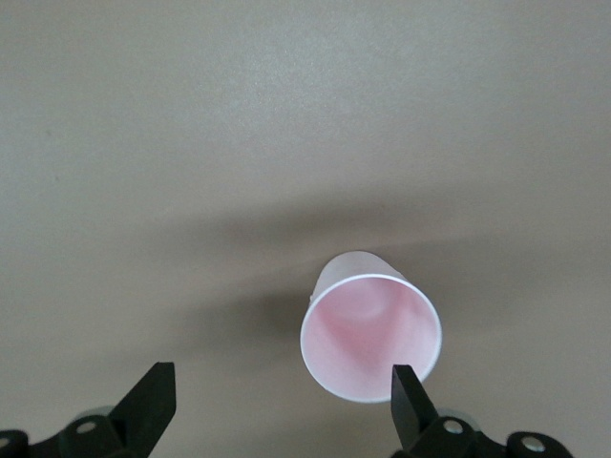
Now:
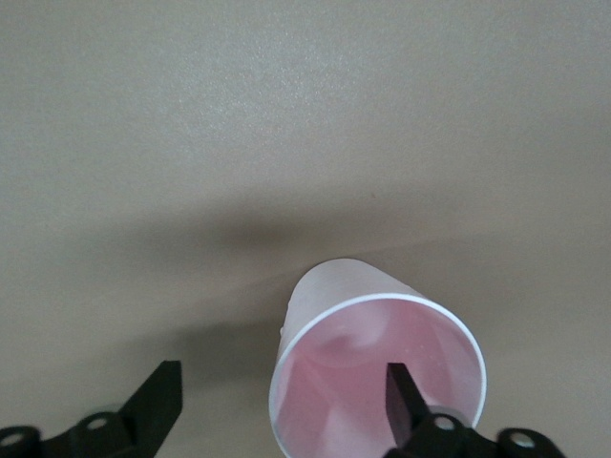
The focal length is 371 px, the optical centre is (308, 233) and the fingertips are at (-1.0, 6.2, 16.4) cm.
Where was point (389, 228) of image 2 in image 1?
[397, 228]
